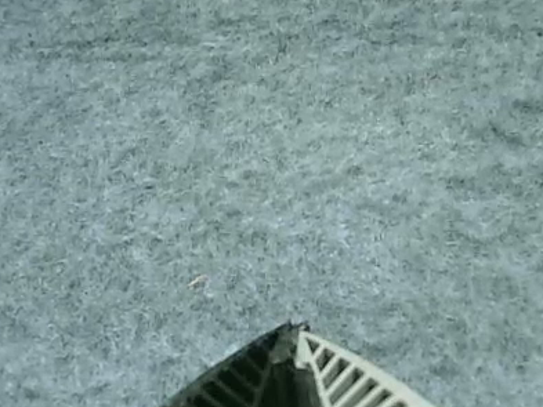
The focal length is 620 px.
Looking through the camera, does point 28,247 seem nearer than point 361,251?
No

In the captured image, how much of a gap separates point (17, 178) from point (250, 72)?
7.8 centimetres

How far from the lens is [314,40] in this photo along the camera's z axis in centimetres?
18.7

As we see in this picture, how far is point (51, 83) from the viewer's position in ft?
0.69

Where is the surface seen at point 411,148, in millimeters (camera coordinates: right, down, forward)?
(37, -15, 166)

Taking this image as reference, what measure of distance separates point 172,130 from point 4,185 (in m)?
0.06

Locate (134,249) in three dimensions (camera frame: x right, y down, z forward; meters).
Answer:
(-0.038, 0.013, 0.179)

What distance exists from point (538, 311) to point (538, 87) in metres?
0.06

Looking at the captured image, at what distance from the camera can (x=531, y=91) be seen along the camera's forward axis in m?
0.16

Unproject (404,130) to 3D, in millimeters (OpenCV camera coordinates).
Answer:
(36, -20, 168)

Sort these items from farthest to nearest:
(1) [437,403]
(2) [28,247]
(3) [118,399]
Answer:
(2) [28,247] > (3) [118,399] > (1) [437,403]

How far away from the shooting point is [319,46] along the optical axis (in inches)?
7.32

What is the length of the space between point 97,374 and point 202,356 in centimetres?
3.0

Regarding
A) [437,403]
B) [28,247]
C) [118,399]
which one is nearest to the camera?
[437,403]

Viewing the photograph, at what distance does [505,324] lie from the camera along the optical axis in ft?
0.47

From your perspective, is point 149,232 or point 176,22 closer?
point 149,232

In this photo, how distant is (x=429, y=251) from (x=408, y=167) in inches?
0.95

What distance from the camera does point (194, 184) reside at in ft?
0.59

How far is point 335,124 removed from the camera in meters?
0.17

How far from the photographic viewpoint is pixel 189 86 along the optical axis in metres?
0.19

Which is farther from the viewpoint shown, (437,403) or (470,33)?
(470,33)

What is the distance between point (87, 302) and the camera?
177 millimetres

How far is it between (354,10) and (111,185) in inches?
3.45
